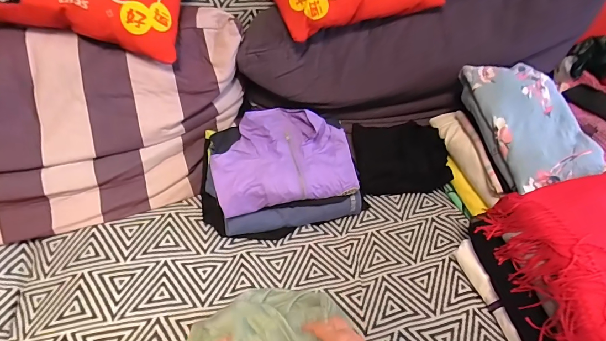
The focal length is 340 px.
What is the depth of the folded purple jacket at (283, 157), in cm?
72.9
